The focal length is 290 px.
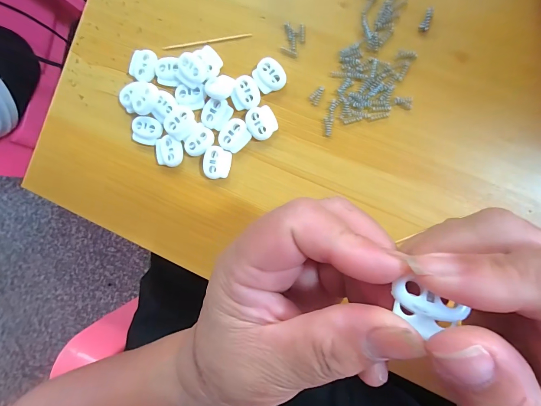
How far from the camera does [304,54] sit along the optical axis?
0.192 metres

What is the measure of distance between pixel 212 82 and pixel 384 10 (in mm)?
118

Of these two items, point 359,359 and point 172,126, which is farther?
point 172,126

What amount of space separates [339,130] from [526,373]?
145 millimetres

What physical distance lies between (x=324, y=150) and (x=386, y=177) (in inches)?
1.71

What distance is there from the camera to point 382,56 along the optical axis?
7.26 inches

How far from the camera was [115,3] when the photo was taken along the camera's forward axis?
0.212 meters

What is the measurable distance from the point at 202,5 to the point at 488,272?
0.740 feet

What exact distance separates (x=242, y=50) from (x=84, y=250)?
86.5 cm

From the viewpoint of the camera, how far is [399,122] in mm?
183

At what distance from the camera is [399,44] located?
18.3cm

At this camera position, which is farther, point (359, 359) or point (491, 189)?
point (491, 189)

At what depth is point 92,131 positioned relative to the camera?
8.41 inches

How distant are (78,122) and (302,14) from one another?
17.7 centimetres

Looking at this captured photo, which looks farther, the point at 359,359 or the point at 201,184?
the point at 201,184

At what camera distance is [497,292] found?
76 mm

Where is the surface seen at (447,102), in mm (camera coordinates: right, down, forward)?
(109, -62, 179)

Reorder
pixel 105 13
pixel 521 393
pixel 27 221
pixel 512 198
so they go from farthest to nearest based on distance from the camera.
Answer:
pixel 27 221, pixel 105 13, pixel 512 198, pixel 521 393

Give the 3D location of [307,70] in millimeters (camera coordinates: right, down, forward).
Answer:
(24, -87, 191)

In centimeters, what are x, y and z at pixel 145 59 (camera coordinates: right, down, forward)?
(-8.7, -10.0, 20.3)

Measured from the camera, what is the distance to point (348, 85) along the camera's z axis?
0.610 feet

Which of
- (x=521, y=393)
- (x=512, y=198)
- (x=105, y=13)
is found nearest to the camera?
(x=521, y=393)

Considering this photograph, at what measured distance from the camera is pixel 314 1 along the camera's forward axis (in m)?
0.191
